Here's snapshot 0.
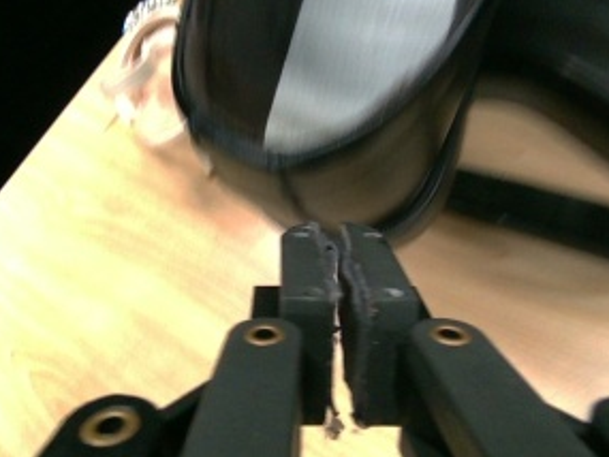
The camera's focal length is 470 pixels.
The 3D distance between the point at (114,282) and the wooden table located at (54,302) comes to 5.5 cm.
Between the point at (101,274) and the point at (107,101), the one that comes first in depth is the point at (101,274).
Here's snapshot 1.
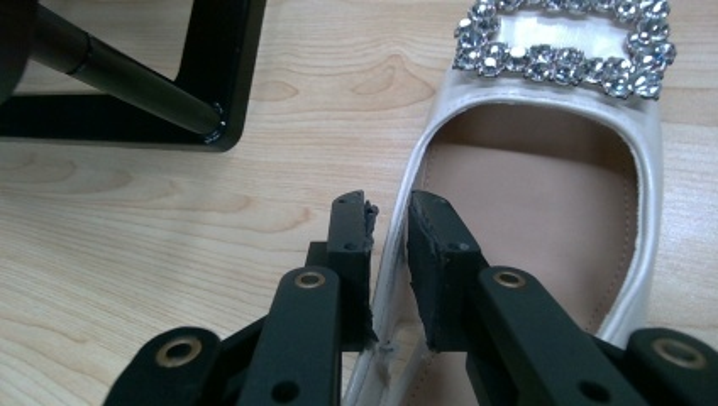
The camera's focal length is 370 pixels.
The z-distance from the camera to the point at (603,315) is 10.5 cm.
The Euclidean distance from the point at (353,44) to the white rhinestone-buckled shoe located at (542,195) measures 10.9 cm.
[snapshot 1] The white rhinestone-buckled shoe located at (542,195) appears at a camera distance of 12.7 cm.
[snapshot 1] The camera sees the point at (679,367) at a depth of 5.0 cm.
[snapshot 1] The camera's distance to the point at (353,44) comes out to 17.5 cm.
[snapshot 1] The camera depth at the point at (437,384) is 13.0 cm.
